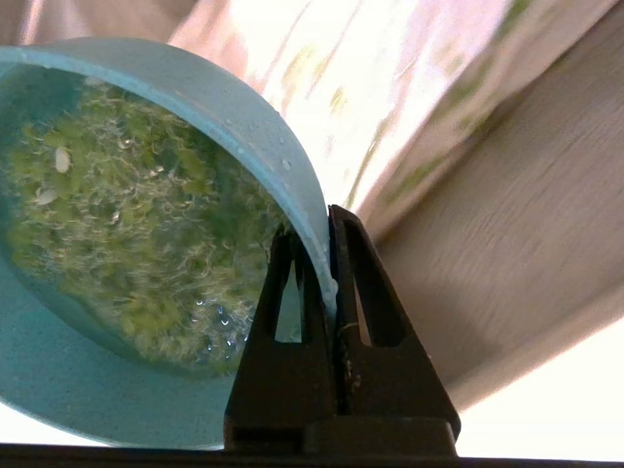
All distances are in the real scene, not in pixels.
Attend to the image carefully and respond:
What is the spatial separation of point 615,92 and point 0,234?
32.3 cm

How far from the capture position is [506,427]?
0.810 feet

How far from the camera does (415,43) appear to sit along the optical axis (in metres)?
0.32

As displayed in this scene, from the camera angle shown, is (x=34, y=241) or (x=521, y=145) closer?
(x=34, y=241)

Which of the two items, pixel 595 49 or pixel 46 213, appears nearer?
pixel 46 213

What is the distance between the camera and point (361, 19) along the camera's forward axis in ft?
1.03

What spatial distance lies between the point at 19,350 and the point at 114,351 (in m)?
0.03

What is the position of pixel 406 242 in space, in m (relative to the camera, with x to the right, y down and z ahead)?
(0.082, 0.007, 0.375)

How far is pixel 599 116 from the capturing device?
10.14 inches

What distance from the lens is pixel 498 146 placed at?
0.33 meters

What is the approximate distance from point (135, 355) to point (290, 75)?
9.81 inches

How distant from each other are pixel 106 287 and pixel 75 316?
2.0 cm

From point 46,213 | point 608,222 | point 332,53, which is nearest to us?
point 46,213

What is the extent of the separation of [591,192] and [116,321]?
9.93 inches

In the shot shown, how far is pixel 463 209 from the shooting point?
333mm

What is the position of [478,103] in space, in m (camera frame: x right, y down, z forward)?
(0.133, -0.106, 0.346)

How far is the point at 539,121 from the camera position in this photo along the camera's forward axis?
0.986 feet

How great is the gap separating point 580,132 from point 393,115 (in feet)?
0.43

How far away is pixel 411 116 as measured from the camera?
0.35 metres

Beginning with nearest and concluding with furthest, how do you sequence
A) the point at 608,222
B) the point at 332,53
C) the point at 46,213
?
the point at 46,213, the point at 608,222, the point at 332,53

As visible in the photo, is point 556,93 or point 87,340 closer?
point 87,340

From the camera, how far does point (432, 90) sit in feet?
1.11

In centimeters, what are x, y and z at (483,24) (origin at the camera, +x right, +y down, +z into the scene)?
(12.7, -15.6, 31.9)
